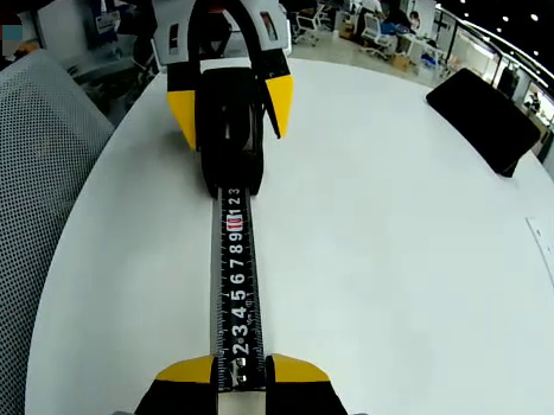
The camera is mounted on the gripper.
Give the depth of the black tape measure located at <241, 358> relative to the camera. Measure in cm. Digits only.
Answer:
11.4
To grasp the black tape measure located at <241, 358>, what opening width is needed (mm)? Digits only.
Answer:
21
